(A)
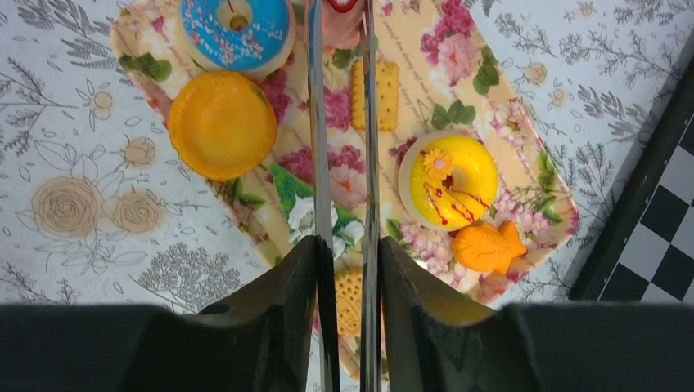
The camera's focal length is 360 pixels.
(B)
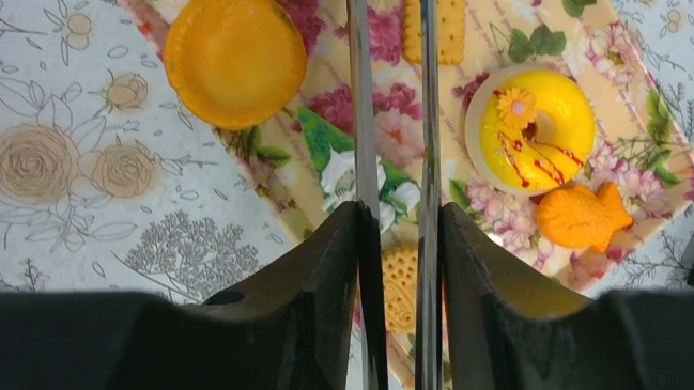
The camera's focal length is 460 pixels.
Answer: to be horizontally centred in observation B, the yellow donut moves right.
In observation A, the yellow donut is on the left.
